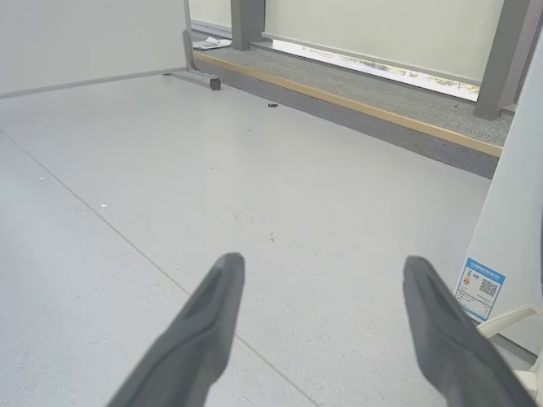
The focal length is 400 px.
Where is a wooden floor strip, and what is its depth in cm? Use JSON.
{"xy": [369, 105], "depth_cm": 156.4}
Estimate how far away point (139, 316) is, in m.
0.73
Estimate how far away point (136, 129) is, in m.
1.48
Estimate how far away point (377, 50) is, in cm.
177.2
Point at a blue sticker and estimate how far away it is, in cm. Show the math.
Location: (483, 288)
Opposite edges: (459, 283), (496, 298)
Apparent span = √((496 - 459)² + (298 - 283)²) = 40 px
Physical span ≈ 6.7 cm
Distance = focal length × physical span / apparent span = 400 × 6.7 / 40 = 67.0 cm
